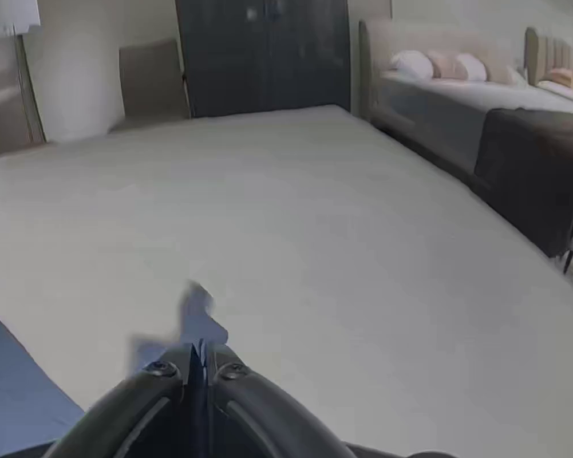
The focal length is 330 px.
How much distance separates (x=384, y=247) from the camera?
46.9 cm

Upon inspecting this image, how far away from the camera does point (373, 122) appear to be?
106.20 inches

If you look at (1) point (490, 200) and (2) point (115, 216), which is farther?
(1) point (490, 200)

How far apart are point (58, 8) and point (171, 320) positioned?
9.232 ft

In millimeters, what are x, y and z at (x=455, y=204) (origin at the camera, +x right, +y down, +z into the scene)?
(325, -40, 576)

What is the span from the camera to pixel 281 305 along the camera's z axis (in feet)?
1.226

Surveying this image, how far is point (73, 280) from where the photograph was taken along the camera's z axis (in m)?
0.384

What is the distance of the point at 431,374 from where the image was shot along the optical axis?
29.4cm

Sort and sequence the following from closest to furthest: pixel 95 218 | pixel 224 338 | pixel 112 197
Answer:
pixel 224 338, pixel 95 218, pixel 112 197

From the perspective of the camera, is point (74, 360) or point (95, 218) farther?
point (95, 218)

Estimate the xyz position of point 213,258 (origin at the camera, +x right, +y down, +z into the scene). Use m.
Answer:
(-0.101, 0.042, 0.443)

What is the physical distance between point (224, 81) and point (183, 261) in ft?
7.915

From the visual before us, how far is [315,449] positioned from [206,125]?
1110 millimetres

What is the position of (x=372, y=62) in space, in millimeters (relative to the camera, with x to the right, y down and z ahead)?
(769, -1334, 2437)

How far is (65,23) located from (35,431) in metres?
2.843

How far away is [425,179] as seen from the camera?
0.666 m

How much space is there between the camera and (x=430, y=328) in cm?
34.3

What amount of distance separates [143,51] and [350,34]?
5.854 ft

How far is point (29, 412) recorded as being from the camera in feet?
0.694

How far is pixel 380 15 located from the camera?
8.000 feet

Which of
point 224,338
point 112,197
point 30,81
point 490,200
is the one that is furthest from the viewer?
point 30,81

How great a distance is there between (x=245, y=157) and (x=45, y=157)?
0.714 m

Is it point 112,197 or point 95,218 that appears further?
point 112,197
